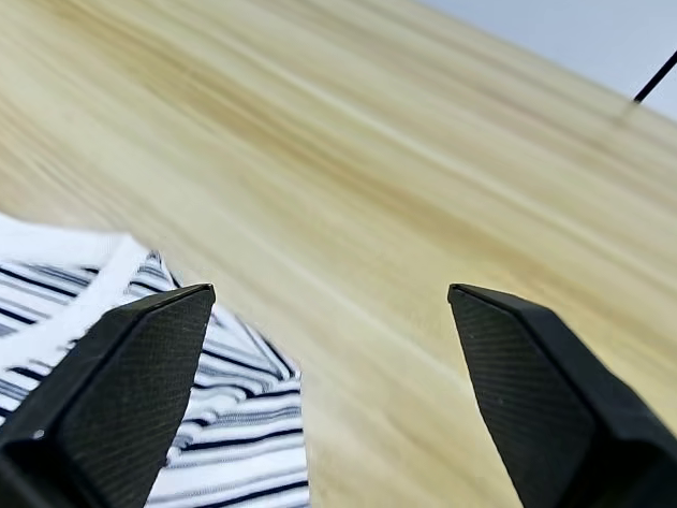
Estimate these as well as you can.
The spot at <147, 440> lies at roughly 6.5 centimetres from the camera.
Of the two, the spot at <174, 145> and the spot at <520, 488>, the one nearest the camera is the spot at <520, 488>.
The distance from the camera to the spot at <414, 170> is 29.4 centimetres.
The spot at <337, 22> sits 49.6 centimetres from the camera.
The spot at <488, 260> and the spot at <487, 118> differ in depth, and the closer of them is the spot at <488, 260>.
